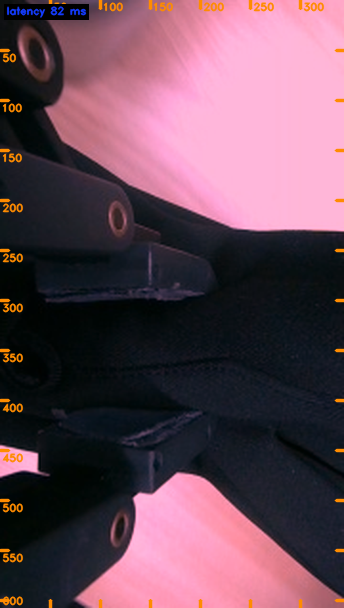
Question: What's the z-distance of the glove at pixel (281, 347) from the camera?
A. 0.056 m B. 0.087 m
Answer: B.

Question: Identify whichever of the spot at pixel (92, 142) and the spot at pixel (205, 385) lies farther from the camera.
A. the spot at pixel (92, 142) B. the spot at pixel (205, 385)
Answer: A.

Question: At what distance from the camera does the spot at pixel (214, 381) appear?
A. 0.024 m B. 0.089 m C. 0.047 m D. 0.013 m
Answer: B.

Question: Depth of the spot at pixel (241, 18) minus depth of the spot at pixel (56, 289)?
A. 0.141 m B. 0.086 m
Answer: A.

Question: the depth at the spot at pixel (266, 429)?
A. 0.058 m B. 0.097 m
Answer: B.

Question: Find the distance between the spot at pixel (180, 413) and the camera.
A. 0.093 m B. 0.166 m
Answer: A.

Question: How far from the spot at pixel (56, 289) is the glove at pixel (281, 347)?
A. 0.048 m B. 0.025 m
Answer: A.

